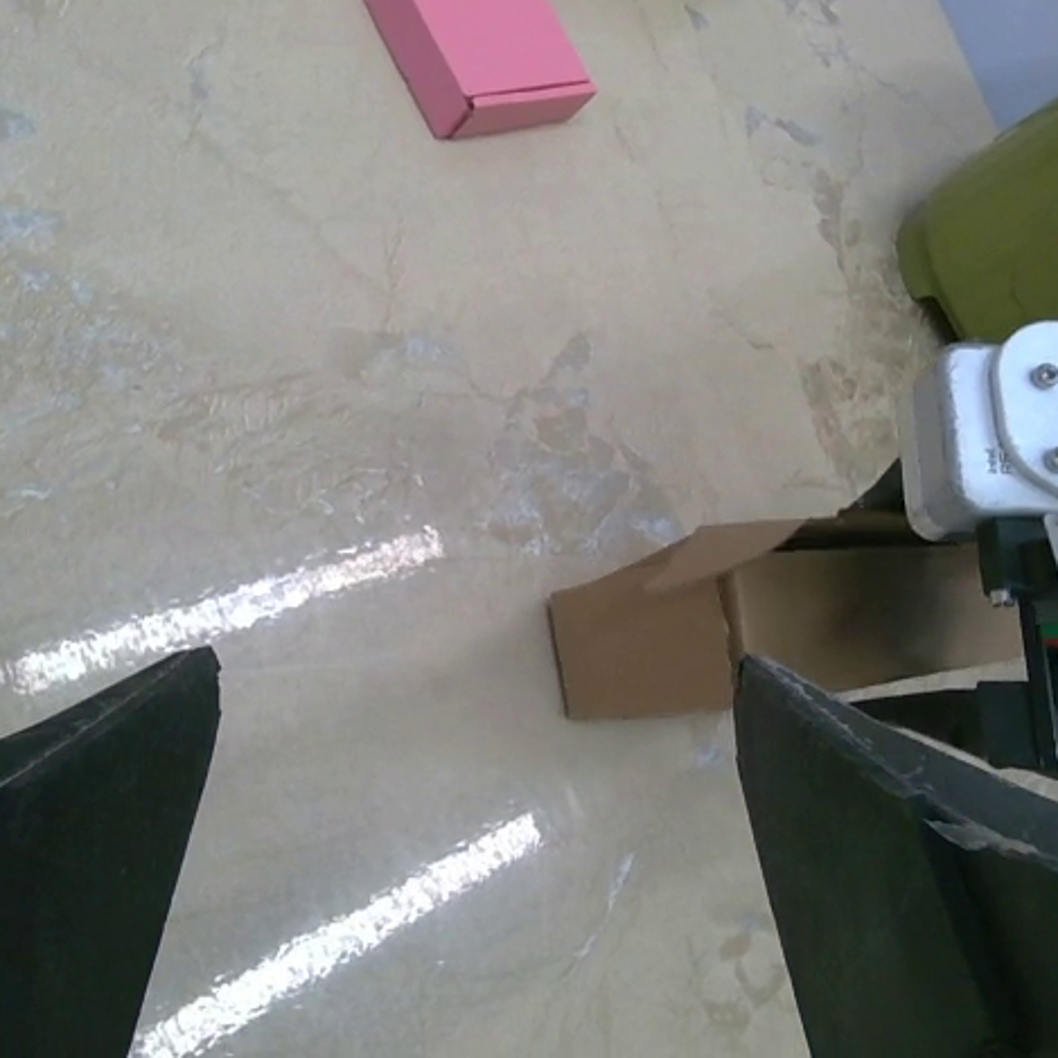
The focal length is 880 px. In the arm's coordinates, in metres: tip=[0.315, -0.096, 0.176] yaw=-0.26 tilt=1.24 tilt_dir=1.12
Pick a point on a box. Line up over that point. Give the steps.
Box: pixel (483, 53)
Going straight down, the gripper lands at: (240, 750)
Error right in the image ≈ 0.069 m
Error up in the image ≈ 0.306 m
Image right, in the arm's axes = (cos(yaw), sin(yaw)) = (cos(-0.26), sin(-0.26)) = (0.966, -0.257)
Image up, in the arm's axes = (-sin(yaw), cos(yaw)) = (0.257, 0.966)
Move = error right · image right + error up · image up = 0.069 · (0.966, -0.257) + 0.306 · (0.257, 0.966) = (0.145, 0.278) m
Goal = tip + move = (0.315, -0.096) + (0.145, 0.278) = (0.460, 0.182) m
Length of the move = √(0.145² + 0.278²) = 0.314 m
Lined up before the move (within 0.02 m)? 0.314 ≥ 0.02, so no
